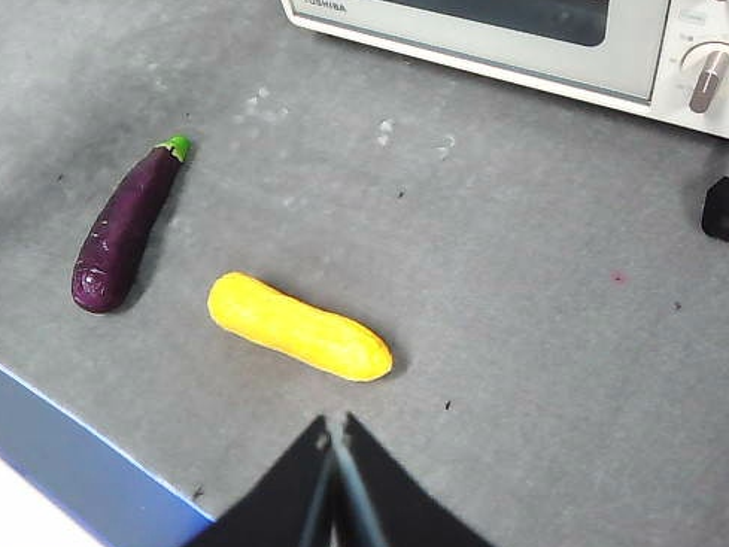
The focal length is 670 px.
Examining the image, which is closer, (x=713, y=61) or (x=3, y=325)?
(x=713, y=61)

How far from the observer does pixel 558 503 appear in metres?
0.362

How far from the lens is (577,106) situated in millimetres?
490

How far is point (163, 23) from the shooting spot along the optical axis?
25.12 inches

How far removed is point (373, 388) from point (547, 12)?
0.259 m

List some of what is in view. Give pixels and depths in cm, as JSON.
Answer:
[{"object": "corn cob", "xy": [298, 328], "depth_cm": 40.9}]

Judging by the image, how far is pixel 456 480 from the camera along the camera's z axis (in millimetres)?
378

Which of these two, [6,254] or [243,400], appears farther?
[6,254]

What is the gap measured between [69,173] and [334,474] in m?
0.531

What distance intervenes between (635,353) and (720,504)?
0.089 meters

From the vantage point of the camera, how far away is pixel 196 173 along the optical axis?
53.6 cm

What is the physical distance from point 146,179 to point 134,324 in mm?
111

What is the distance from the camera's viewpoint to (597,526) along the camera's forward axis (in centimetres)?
35.3

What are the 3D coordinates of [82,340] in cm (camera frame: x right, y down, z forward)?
(-20.4, 4.8, 47.7)

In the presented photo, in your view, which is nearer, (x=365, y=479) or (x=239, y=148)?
(x=365, y=479)

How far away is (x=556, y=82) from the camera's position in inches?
18.12

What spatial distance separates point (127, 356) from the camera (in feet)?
1.519

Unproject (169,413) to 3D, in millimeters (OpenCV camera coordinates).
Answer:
(-128, 92, 434)
